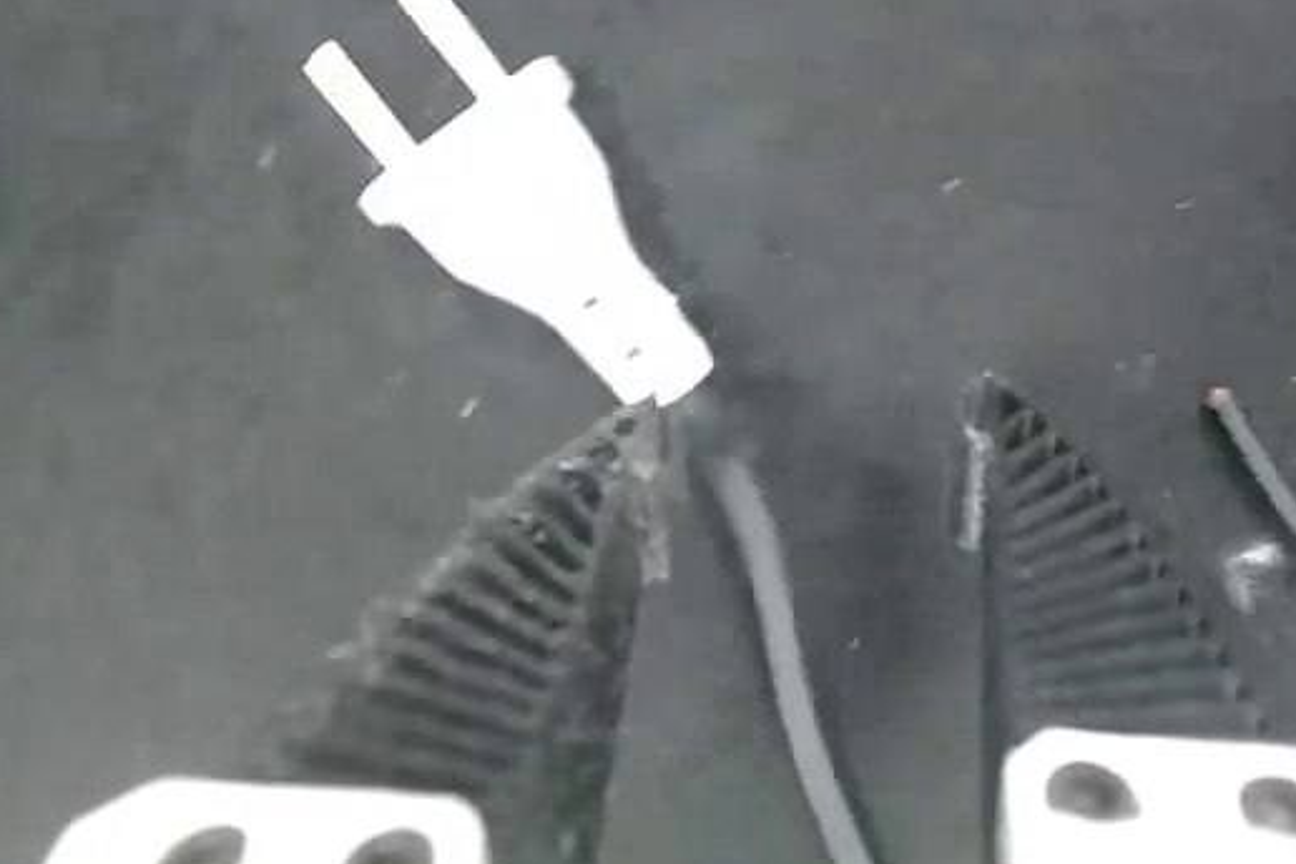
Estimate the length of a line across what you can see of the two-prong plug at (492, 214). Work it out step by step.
Real size ≈ 2.3 cm
Edges: (424, 250), (603, 159)
Apparent size = √((603 − 424)² + (250 − 159)²) = 201 px
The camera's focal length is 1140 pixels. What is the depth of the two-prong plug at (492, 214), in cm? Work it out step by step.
Distance from the camera = focal length × real size / apparent size = 1140 × 2.3 / 201 = 13.0 cm
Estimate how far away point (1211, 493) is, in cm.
16.1
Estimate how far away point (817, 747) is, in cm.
16.0
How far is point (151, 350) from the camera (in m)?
0.132
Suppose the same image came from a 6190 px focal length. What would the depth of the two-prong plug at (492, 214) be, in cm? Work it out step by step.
Distance from the camera = focal length × real size / apparent size = 6190 × 2.3 / 201 = 70.8 cm
